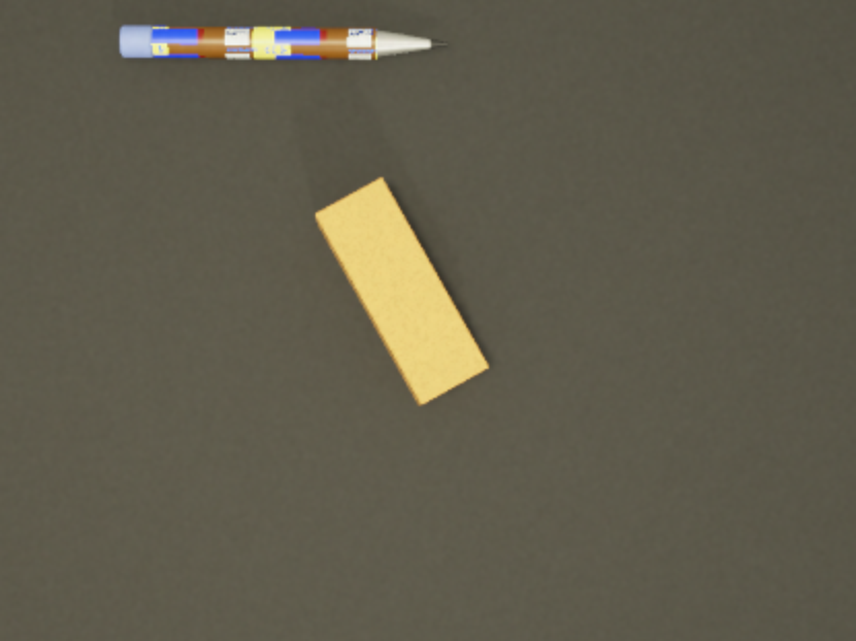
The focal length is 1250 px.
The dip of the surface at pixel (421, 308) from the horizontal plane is 0°.
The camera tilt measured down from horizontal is 84°.
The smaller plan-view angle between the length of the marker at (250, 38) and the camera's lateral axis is 0°.
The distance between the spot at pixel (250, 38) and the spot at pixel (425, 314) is 15 cm.
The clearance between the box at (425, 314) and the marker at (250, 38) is 6 cm.
